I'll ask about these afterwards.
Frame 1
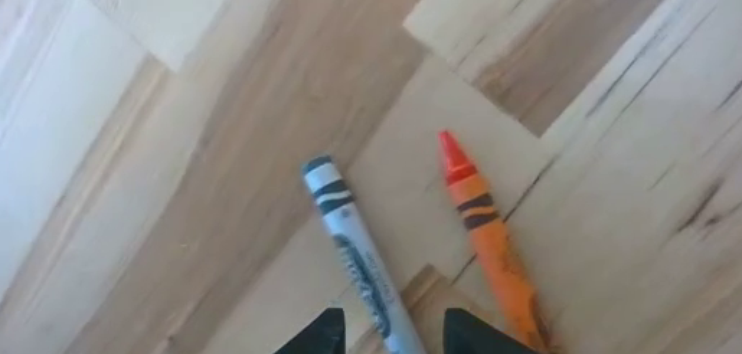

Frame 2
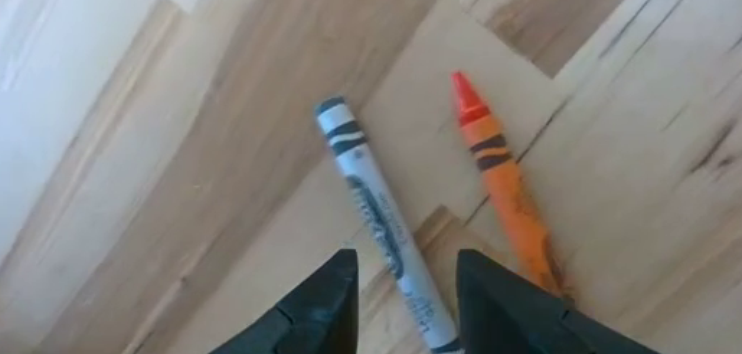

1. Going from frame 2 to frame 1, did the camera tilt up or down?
Up
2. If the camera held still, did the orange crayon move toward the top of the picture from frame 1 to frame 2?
Yes
